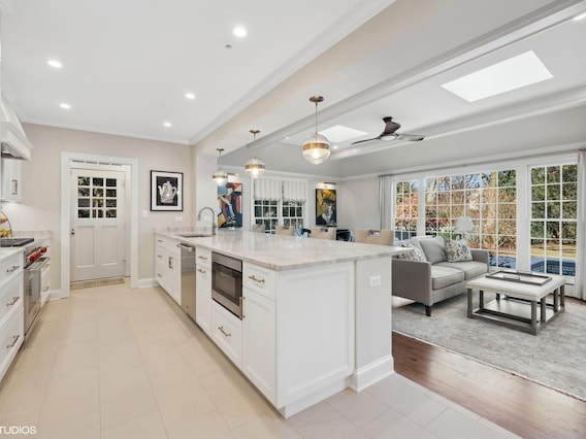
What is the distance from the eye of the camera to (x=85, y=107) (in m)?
3.62

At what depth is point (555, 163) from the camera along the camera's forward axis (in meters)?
4.74

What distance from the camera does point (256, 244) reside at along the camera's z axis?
270cm

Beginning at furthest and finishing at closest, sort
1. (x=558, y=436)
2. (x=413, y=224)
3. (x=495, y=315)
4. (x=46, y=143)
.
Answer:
(x=413, y=224)
(x=46, y=143)
(x=495, y=315)
(x=558, y=436)

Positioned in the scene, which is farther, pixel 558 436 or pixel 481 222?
pixel 481 222

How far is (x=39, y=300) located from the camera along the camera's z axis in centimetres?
303

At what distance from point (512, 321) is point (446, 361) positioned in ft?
4.76

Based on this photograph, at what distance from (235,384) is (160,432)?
571mm

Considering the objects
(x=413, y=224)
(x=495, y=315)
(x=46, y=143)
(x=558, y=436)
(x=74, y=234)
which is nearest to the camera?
(x=558, y=436)

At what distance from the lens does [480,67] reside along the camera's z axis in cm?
311

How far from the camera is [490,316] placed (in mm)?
3360

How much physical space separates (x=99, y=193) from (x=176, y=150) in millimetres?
1757

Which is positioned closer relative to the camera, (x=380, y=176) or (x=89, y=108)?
(x=89, y=108)

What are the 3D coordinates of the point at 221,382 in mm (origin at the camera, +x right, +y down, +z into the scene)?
(-532, 1201, 2037)

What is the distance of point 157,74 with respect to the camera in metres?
2.87

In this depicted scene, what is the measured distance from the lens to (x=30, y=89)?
3.09 m

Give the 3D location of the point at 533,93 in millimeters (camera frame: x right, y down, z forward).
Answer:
(3210, -1691, 3892)

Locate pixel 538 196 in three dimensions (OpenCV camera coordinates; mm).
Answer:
(4204, -400, 5014)

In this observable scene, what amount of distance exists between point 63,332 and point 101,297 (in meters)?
1.37

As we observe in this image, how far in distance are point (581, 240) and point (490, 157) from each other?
6.18ft

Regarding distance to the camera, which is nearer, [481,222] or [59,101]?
[59,101]

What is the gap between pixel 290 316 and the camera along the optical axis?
1689 millimetres

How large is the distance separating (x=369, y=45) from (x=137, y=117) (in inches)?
138
